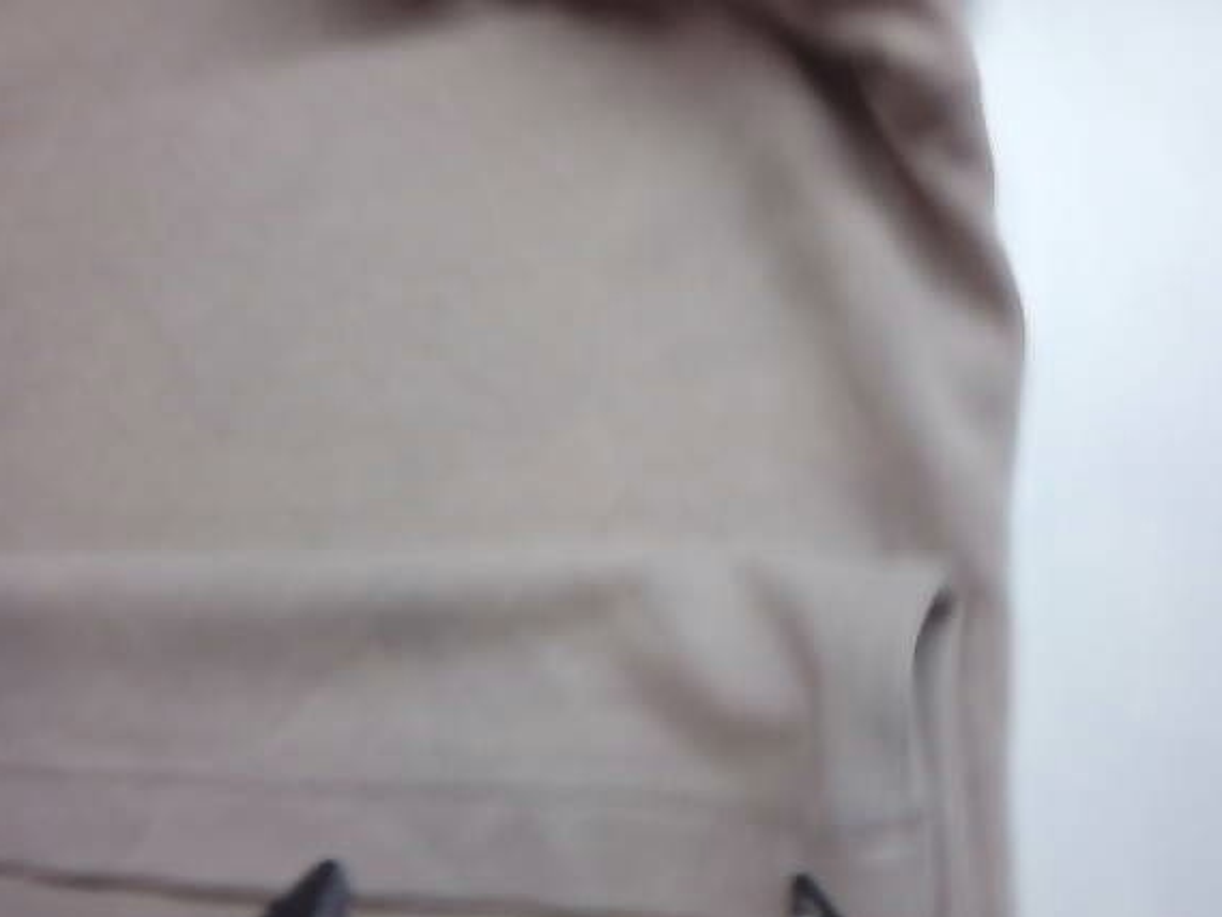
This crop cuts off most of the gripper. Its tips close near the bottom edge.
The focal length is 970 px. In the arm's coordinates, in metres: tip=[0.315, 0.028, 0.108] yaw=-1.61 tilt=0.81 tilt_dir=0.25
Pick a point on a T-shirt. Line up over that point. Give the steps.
T-shirt: pixel (430, 323)
Going straight down, the gripper lands at: (736, 823)
Gap right in the picture ≈ -0.062 m
Gap up in the picture ≈ 0.097 m
Picture right, in the arm's axes = (cos(yaw), sin(yaw)) = (cos(-1.61), sin(-1.61)) = (-0.039, -0.999)
Picture up, in the arm's axes = (-sin(yaw), cos(yaw)) = (0.999, -0.039)
Move = gap right × picture right + gap up × picture up = -0.062 × (-0.039, -0.999) + 0.097 × (0.999, -0.039) = (0.099, 0.058) m
Goal = tip + move = (0.315, 0.028) + (0.099, 0.058) = (0.414, 0.086) m
Distance to move = √(0.099² + 0.058²) = 0.115 m
Lined up to begin with (within 0.02 m)? 0.115 ≥ 0.02, so no
